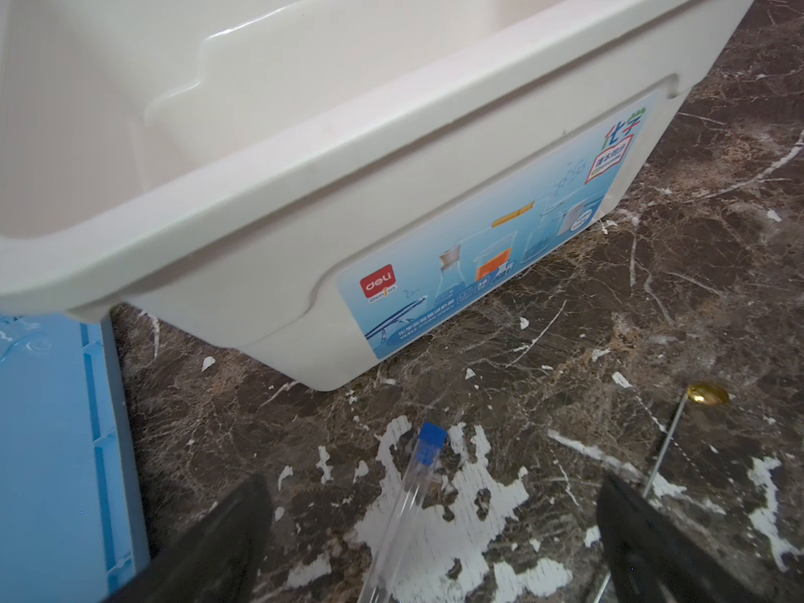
> Would moving the blue lid seen at (52, 520) a bit to the left, as the camera sees it, bring it sideways closer to the test tube seen at (417, 478)?
no
> Moving a pointer leftward across the image, is the blue lid seen at (52, 520) reached after the test tube seen at (417, 478)?
yes
